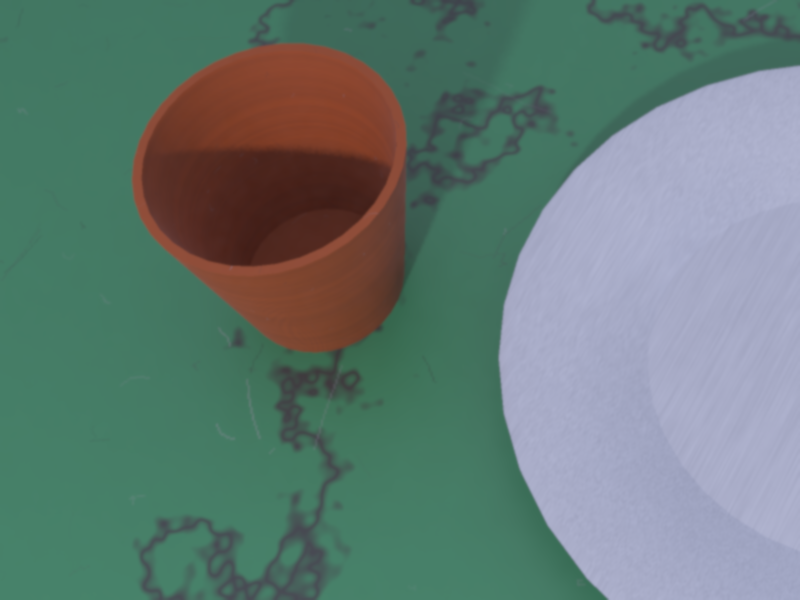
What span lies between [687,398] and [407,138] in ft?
0.479

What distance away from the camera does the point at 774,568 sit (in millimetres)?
330

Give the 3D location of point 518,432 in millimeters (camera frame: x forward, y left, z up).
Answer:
(350, -36, -41)

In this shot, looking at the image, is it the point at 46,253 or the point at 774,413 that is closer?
the point at 774,413

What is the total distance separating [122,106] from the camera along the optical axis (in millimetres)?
463

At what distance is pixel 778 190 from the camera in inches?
15.33

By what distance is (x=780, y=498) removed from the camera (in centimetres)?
34.2

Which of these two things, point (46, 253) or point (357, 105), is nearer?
point (357, 105)

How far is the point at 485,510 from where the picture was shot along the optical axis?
0.359 meters

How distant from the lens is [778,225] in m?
0.385

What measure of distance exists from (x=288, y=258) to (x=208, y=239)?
37 millimetres

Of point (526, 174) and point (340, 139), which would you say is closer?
point (340, 139)

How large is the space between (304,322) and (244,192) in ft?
0.200

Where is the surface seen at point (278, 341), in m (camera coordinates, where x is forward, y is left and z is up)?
(0.392, 0.042, -0.014)

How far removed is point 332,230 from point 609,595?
16.4 cm

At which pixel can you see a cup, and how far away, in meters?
[283,190], 0.407 meters

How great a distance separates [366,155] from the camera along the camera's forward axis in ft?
1.256

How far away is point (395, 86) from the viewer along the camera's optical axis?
445mm
